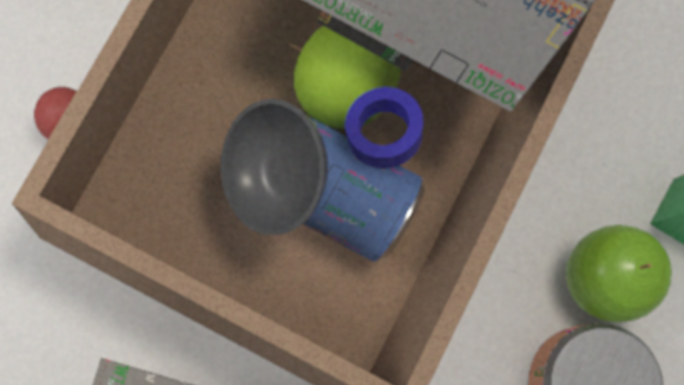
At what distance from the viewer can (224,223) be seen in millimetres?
640

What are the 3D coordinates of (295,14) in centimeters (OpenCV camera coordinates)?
(-3.5, -13.1, 68.4)

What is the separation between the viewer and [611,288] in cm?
62.7

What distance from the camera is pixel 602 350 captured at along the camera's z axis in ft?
2.097

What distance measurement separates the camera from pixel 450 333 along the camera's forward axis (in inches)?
21.00

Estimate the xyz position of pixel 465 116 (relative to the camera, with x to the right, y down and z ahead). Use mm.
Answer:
(90, -55, 692)

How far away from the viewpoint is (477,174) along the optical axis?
0.650 meters

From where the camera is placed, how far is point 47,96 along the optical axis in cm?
60.2

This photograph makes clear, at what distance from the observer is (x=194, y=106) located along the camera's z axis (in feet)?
2.147

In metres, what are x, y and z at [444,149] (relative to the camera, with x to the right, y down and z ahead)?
(0.073, -0.031, 0.683)

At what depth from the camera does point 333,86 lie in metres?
0.606

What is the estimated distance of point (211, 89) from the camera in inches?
25.96
